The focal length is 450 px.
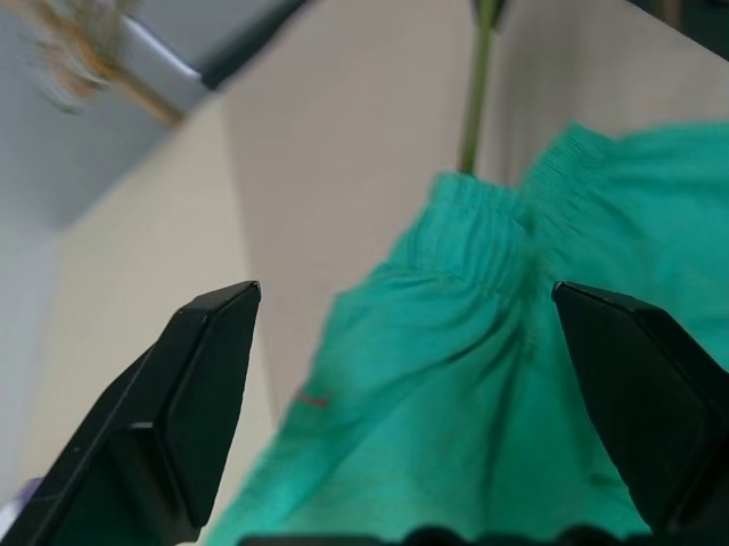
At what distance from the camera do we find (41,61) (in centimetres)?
47.8

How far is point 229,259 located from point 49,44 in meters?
0.315

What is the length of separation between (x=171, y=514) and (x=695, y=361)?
0.274 ft

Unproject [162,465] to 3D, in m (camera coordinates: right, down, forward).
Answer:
(-0.028, 0.027, 0.062)

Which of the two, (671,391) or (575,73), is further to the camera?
(575,73)

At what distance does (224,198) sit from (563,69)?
0.321 m

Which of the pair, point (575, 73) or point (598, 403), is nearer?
point (598, 403)

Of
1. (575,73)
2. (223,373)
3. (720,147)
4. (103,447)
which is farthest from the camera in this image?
(575,73)

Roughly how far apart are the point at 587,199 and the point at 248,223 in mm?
292

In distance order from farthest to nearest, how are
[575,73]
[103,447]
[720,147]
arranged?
1. [575,73]
2. [720,147]
3. [103,447]

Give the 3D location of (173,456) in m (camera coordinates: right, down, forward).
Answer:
(-0.026, 0.026, 0.062)

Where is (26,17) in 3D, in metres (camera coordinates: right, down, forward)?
(-0.341, -0.260, 0.457)

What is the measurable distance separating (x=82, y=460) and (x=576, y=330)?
91 millimetres

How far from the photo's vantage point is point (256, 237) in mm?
404

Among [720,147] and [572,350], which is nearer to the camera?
[572,350]

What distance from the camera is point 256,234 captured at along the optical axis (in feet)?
1.331

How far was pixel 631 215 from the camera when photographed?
21.4cm

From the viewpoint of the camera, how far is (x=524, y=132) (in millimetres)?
282

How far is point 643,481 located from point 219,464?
71 mm

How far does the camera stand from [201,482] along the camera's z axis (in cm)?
7.0

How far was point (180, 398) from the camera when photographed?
6.3 cm

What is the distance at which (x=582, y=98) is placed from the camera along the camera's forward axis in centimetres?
27.3

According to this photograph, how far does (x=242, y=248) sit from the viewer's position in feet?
1.340
